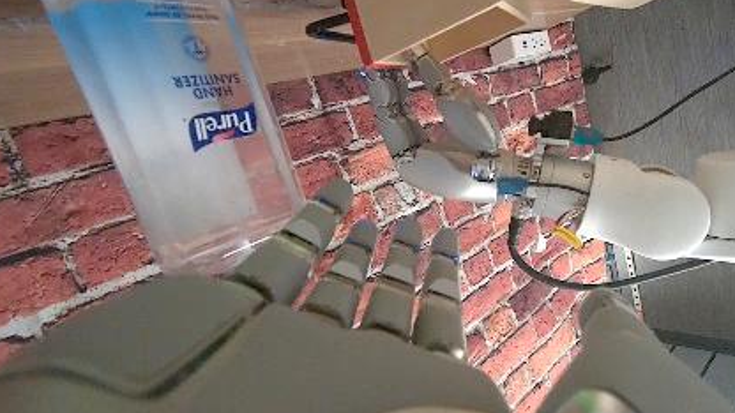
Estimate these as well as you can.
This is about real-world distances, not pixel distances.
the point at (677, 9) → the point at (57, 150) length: 220.0 cm
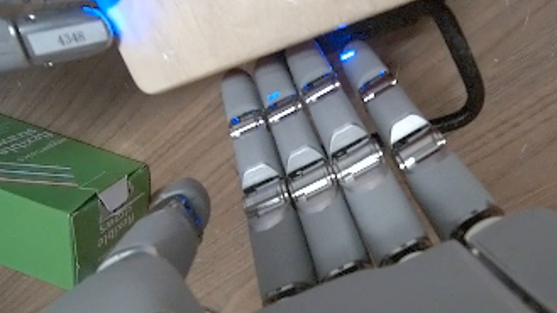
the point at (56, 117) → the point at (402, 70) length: 26.7 cm
